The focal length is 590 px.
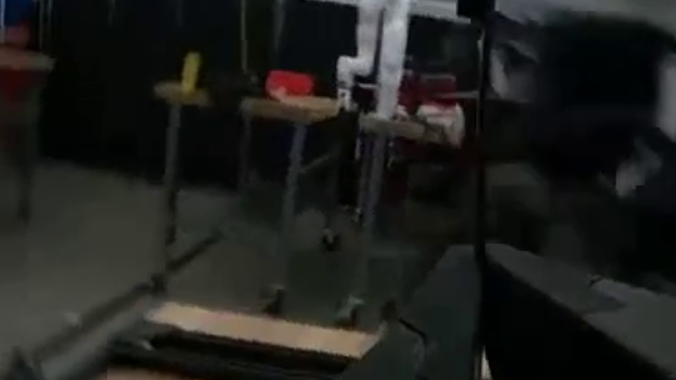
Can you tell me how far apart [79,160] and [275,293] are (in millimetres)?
2511

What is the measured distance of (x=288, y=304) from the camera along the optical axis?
294.9cm

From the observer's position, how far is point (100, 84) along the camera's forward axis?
4.704 metres

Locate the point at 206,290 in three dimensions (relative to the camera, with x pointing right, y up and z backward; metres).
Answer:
(-0.624, -0.486, -3.022)

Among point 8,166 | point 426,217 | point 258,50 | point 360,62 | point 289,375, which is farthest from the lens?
point 258,50

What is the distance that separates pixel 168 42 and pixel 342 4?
1341 mm

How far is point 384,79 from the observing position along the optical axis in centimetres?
269.2

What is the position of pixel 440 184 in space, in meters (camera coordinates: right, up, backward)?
(0.625, 0.032, -3.496)

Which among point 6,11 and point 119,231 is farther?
point 6,11

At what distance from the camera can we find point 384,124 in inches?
104.55

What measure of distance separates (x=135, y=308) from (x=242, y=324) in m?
2.098

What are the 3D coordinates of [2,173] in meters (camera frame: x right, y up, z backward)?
(-2.049, 0.107, -3.996)

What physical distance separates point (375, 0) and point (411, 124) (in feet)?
1.877

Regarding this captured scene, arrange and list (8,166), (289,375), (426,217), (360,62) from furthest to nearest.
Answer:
(8,166) > (426,217) > (360,62) > (289,375)

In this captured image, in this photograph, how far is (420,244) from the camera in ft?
11.571

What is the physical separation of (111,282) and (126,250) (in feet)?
1.576

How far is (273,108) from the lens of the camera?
2.782 meters

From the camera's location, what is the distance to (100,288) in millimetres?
2947

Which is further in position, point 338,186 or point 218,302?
point 338,186

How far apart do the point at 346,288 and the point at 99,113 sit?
102.98 inches

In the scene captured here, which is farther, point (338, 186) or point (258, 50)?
point (258, 50)

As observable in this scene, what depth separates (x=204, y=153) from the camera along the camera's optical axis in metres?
4.055

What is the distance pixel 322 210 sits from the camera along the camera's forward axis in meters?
3.711
